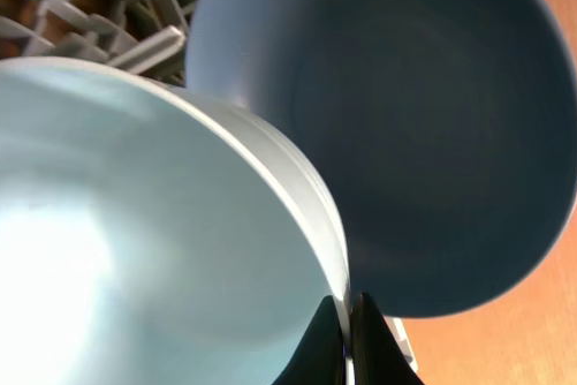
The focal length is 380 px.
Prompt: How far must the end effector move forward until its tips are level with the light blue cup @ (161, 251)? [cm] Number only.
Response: 3.6

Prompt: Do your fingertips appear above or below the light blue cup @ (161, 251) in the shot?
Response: below

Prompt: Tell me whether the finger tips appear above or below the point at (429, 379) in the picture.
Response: above

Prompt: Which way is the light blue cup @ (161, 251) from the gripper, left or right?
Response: left

